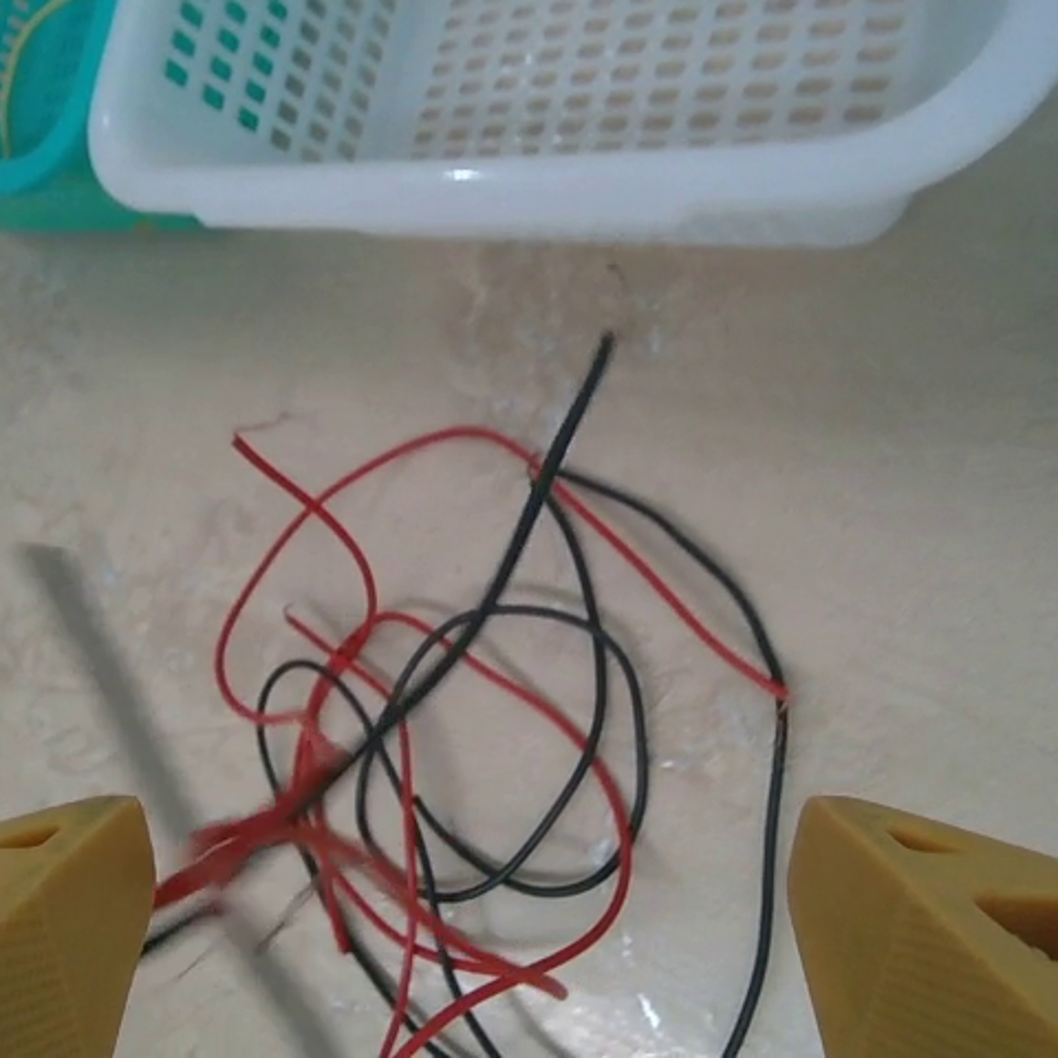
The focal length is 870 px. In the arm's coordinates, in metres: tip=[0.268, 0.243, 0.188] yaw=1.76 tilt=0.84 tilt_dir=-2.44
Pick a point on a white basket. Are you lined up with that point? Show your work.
White basket: at (746, 122)
Going straight down, the gripper lands at: (771, 776)
Gap right in the picture ≈ 0.010 m (measured parallel to the ground, though from here the point appears left of the landing spot)
Gap up in the picture ≈ 0.198 m
Picture right, in the arm's axes = (cos(yaw), sin(yaw)) = (cos(1.76), sin(1.76)) = (-0.188, 0.982)
Picture up, in the arm's axes = (-sin(yaw), cos(yaw)) = (-0.982, -0.188)
Move = gap right × picture right + gap up × picture up = 0.010 × (-0.188, 0.982) + 0.198 × (-0.982, -0.188) = (-0.196, -0.027) m
Goal = tip + move = (0.268, 0.243) + (-0.196, -0.027) = (0.072, 0.216) m
Length of the move = √((-0.196)² + (-0.027)²) = 0.198 m
Lined up (within 0.02 m)? 0.198 ≥ 0.02, so no
